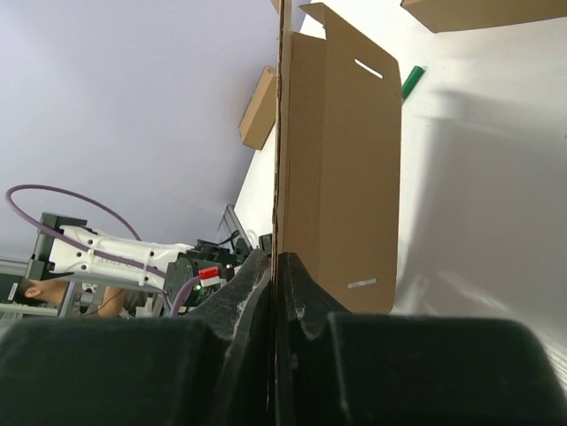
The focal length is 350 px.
How far into the scene is the spot at pixel (455, 38), counting from the camera? In m, please. Leave out the unit. -> 0.399
Which of the spot at pixel (490, 193) or the spot at pixel (335, 160) is the shorter distance from the camera? -> spot at pixel (335, 160)
Where along the depth axis is the spot at pixel (327, 130), counting from the camera? In m, please. Leave out the unit. -> 0.232
For this image, determine the depth of the spot at pixel (535, 145). In m, please. Leave out the unit. -> 0.294
